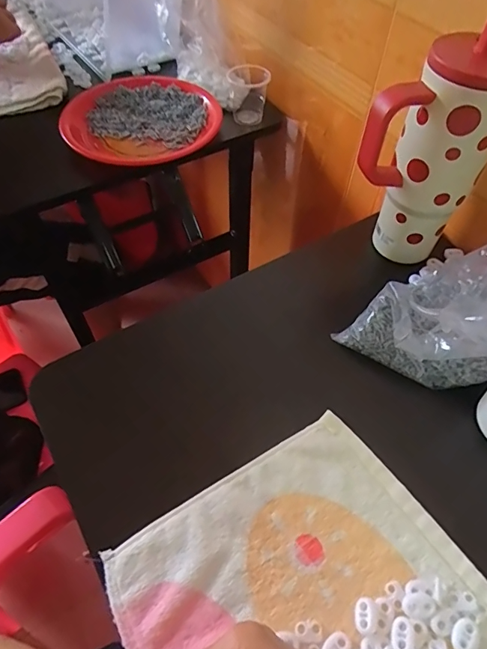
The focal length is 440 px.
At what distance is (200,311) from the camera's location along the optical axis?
48.8 centimetres

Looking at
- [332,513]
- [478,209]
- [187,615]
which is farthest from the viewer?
[478,209]

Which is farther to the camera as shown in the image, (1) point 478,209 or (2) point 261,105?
(2) point 261,105

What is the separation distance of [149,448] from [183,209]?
0.487m

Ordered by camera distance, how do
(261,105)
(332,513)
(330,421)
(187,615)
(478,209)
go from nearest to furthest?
(187,615) → (332,513) → (330,421) → (478,209) → (261,105)

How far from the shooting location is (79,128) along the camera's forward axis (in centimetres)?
69.4

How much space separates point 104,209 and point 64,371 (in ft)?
3.292

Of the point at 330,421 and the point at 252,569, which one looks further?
the point at 330,421

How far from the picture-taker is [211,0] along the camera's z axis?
0.692 m

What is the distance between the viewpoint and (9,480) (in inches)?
31.91

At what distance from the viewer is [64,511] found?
0.580 metres

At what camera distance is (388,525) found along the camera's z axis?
344mm

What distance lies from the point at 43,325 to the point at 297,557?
1.349 m

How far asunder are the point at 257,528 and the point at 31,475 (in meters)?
0.643

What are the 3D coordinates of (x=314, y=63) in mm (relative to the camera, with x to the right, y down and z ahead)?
(104, -384, 644)

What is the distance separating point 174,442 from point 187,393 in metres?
0.062

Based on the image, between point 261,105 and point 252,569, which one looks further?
point 261,105

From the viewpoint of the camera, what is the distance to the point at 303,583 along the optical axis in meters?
0.320

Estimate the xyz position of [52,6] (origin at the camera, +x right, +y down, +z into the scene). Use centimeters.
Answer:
(-39.5, -66.0, 91.0)

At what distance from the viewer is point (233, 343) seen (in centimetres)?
52.5

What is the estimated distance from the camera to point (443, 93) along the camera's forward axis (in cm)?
36.8

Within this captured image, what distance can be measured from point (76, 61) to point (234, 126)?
0.374 m

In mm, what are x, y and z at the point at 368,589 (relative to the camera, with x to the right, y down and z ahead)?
(91, 193, 318)
